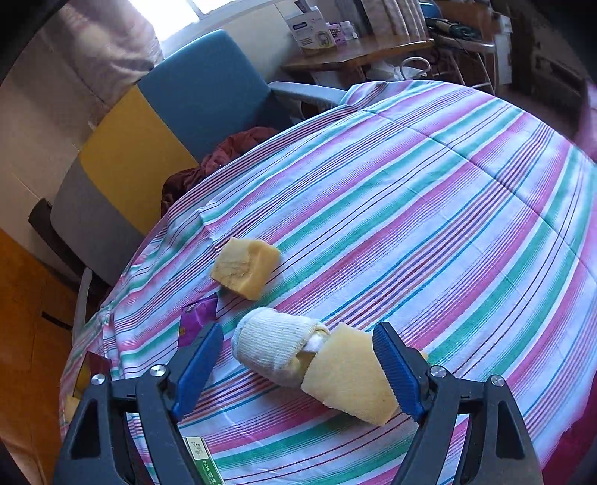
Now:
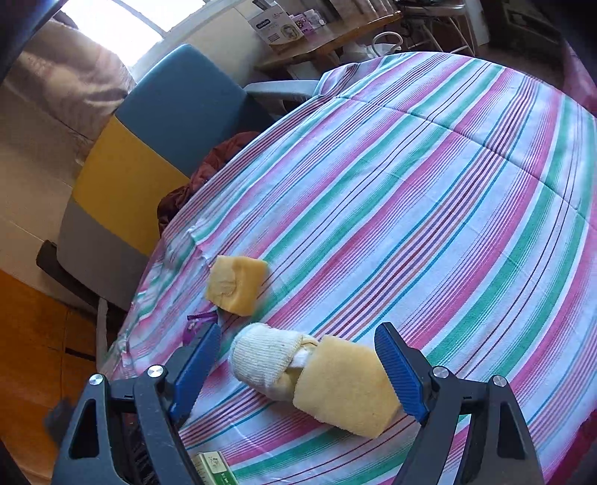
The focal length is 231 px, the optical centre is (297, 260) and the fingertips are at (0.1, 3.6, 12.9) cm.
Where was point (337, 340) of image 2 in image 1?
[352, 329]
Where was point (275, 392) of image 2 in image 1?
[283, 375]
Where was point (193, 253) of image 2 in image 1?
[199, 233]
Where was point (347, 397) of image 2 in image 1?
[361, 384]
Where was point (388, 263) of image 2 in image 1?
[400, 267]
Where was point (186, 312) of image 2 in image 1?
[182, 290]
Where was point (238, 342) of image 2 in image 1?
[247, 322]
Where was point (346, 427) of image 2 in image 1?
[356, 413]
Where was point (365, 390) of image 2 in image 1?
[379, 378]
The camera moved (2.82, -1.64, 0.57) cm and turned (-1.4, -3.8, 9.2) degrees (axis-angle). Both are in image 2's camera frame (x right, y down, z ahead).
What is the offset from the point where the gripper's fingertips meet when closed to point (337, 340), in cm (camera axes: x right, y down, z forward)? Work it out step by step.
In image 1: (352, 329)
Lens distortion: small
Without the rotation = (352, 329) rotated by (1.4, 3.8, -9.2) degrees = (378, 313)
Disparity in x = 378 - 337 = 41 px
Pixels from centre = 378 - 297 = 81 px
Depth = (focal length * move right - pixels from centre * move ahead) / disparity = (231 * 2.82 - 81 * 0.57) / 41 = (651.42 - 46.17) / 41 = 605.25 / 41 = 14.8 cm
Right of the camera: about 2.7 cm
Down from the camera: about 5.4 cm
From the fingertips = (right, down, depth) - fingertips = (2.7, 5.4, 14.8) - (0.1, 3.6, 12.9) = (2.6, 1.8, 1.9) cm
Between the fingers? no
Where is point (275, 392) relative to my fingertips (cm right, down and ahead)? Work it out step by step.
In image 1: (283, 375)
Lens distortion: too large to triangulate
Depth by eye: about 14.5 cm
Right of the camera: about -1.6 cm
Down from the camera: about 9.4 cm
From the fingertips = (right, down, depth) - fingertips = (-1.6, 9.4, 14.5) - (0.1, 3.6, 12.9) = (-1.7, 5.8, 1.6) cm
Between the fingers? no
